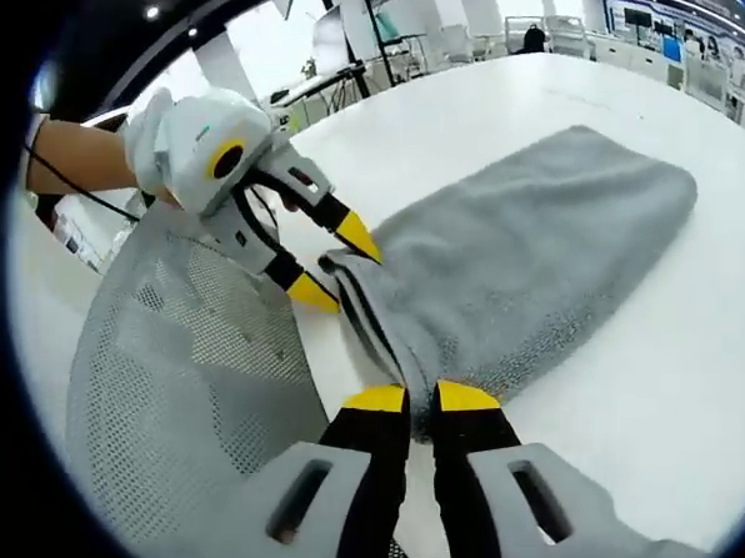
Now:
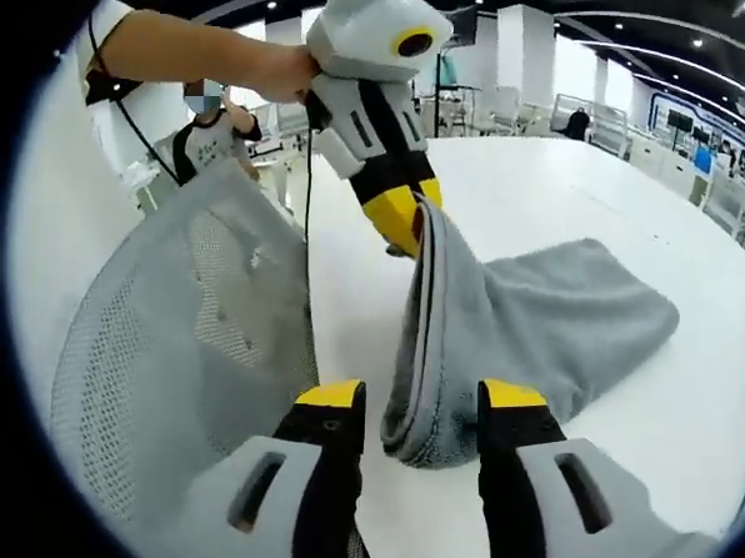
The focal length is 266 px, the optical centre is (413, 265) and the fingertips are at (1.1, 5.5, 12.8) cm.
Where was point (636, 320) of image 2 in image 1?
[654, 191]
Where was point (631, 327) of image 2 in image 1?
[651, 199]
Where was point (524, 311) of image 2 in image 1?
[521, 208]
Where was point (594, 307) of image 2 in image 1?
[603, 186]
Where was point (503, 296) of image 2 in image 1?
[492, 204]
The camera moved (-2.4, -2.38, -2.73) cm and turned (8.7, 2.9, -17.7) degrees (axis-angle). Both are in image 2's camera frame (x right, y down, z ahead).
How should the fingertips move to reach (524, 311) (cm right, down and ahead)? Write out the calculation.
Match in image 1: (521, 208)
Lens distortion: too large to triangulate
Depth ≈ 23.2 cm
Right of the camera ≈ 10.4 cm
Down from the camera ≈ 4.3 cm
Offset = (right, down, depth) - fingertips = (10.4, 4.3, 23.2) - (1.1, 5.5, 12.8) = (9.3, -1.2, 10.4) cm
Would closing now pinch that exact spot? no
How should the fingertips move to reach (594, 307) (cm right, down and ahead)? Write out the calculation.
Match in image 1: (603, 186)
Lens distortion: too large to triangulate
Depth ≈ 22.9 cm
Right of the camera ≈ 19.0 cm
Down from the camera ≈ 4.4 cm
Offset = (right, down, depth) - fingertips = (19.0, 4.4, 22.9) - (1.1, 5.5, 12.8) = (17.9, -1.1, 10.1) cm
Would closing now pinch that exact spot? no
